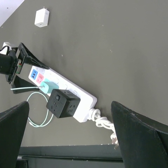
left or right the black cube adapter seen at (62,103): left
